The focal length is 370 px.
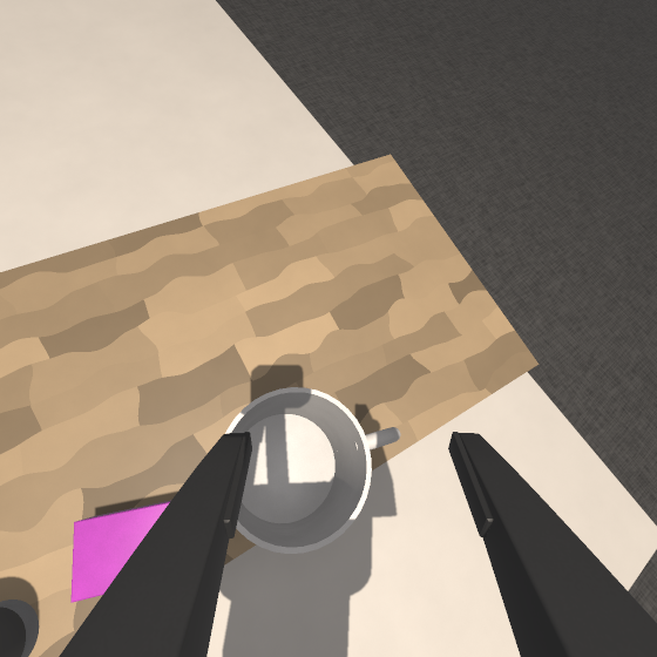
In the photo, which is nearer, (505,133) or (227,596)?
(227,596)

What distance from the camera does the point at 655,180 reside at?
1557 millimetres

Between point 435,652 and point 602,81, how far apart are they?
2.404m

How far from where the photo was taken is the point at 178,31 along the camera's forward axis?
1.516 feet

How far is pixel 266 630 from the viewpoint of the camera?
26.1 cm

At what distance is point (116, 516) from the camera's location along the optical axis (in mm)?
240

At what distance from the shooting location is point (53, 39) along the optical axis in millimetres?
420

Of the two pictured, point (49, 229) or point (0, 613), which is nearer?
point (0, 613)

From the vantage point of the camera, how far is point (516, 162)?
4.710ft

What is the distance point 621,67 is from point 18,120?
255.8 centimetres

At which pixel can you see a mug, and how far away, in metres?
(304, 469), 0.299 metres

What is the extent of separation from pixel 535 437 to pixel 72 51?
2.144 ft

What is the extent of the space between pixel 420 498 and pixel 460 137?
149.1cm

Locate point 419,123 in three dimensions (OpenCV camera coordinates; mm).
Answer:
(352, -791, 1413)

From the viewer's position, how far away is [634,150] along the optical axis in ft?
5.265

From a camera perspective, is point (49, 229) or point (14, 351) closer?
point (14, 351)

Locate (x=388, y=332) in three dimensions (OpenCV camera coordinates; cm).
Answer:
(6.0, 0.4, 36.2)

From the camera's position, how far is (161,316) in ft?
1.071

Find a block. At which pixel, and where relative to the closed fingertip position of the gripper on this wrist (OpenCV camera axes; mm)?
[107, 547], offset (-149, 100, 104)
